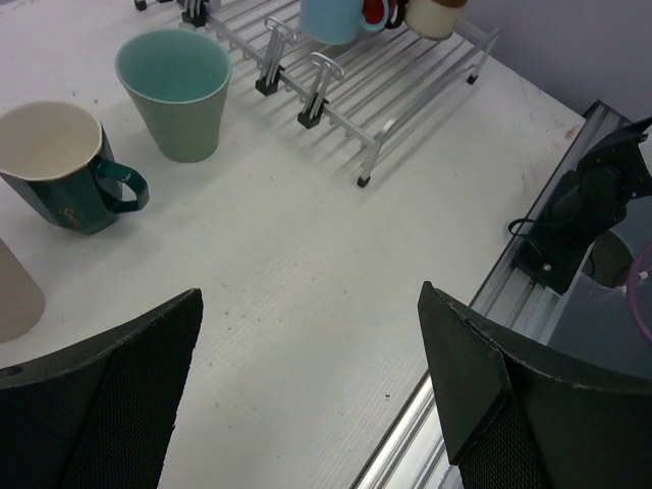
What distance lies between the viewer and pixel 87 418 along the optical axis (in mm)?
78

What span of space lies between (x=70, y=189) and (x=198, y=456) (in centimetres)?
24.6

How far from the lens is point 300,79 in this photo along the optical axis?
559mm

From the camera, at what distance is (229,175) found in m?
0.464

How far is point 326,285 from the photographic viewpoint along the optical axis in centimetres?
42.6

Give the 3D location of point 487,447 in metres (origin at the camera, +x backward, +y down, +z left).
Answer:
(-0.092, 0.047, -0.036)

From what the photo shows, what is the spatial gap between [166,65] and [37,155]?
16.8 centimetres

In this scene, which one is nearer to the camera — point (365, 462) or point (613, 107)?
point (365, 462)

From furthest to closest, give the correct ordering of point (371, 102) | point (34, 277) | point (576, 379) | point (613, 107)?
point (613, 107), point (371, 102), point (34, 277), point (576, 379)

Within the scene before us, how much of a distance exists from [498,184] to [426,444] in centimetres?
35.2

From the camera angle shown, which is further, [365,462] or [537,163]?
[537,163]

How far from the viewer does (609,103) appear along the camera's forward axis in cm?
66.2

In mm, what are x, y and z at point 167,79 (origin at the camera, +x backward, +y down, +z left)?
(-433, -184, 181)

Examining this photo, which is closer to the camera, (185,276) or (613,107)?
(185,276)

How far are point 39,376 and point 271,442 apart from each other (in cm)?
31.5

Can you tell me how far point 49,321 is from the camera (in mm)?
357

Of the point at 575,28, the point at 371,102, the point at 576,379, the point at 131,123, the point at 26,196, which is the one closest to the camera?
the point at 576,379

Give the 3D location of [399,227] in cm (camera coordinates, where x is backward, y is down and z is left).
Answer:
(-47.9, -2.4, -8.1)

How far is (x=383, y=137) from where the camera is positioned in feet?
1.385

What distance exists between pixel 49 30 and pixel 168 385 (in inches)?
23.74

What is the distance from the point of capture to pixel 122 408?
0.091 metres

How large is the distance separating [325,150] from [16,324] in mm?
367

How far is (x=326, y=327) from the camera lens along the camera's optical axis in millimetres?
405
